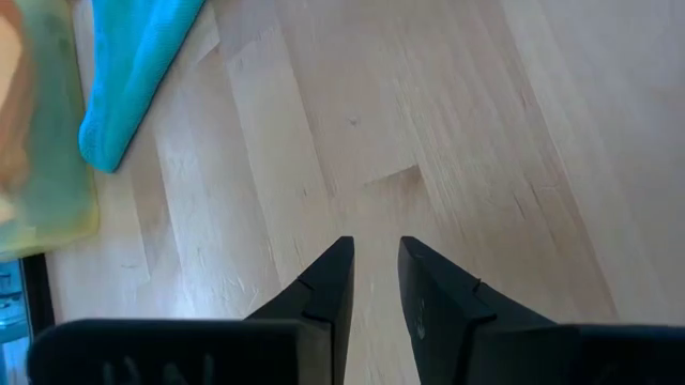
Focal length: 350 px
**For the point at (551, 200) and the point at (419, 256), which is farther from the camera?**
In this photo, of the point at (551, 200) and the point at (419, 256), the more distant one is the point at (551, 200).

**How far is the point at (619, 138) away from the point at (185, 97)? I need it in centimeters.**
The actual distance between the point at (619, 138) and the point at (185, 97) is close to 23.1 cm.

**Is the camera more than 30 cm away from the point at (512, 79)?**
no

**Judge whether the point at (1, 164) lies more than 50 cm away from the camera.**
no

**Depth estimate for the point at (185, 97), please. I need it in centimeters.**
Seen from the camera, the point at (185, 97) lies at a depth of 22.8 cm.

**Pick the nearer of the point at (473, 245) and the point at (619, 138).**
Depth-wise, of the point at (473, 245) and the point at (619, 138), the nearer is the point at (619, 138).

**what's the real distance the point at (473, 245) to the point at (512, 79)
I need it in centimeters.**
The vector from the point at (473, 245) to the point at (512, 79) has a length of 6.0 cm.

